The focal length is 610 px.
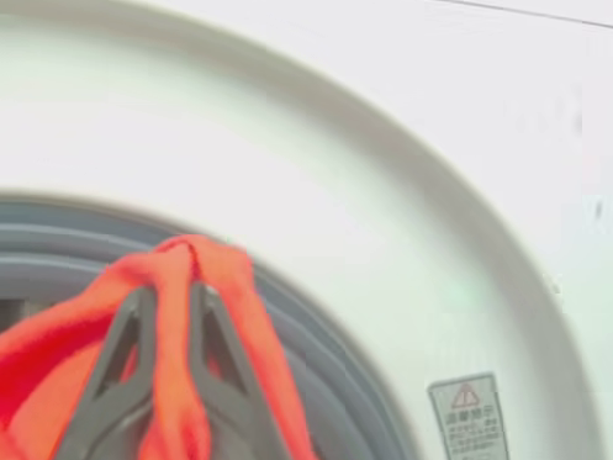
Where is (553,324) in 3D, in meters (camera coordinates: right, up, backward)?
(0.087, -0.035, -0.239)

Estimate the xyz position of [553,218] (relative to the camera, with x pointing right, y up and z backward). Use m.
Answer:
(0.082, 0.003, -0.226)

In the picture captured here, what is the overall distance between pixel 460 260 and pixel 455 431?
72mm

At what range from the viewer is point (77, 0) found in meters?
0.167

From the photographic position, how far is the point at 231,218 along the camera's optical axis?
0.206m

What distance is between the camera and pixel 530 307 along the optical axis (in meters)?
0.239

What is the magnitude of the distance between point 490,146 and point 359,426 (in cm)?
11.1

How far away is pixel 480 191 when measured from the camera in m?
0.215

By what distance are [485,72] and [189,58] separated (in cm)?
9.4

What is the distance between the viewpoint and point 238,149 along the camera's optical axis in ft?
0.658

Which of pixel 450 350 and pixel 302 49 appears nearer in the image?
pixel 302 49

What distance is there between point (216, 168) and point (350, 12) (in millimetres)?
62

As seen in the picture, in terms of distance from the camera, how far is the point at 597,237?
233mm

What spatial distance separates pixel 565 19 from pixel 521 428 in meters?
0.155

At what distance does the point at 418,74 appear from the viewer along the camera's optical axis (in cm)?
20.1

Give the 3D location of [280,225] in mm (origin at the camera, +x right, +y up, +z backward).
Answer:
(-9, 2, -212)

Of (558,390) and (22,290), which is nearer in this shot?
(22,290)

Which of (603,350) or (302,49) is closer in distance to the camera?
(302,49)

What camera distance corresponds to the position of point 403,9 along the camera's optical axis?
0.645 ft

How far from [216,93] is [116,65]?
0.032 metres

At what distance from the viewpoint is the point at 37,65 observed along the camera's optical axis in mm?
175
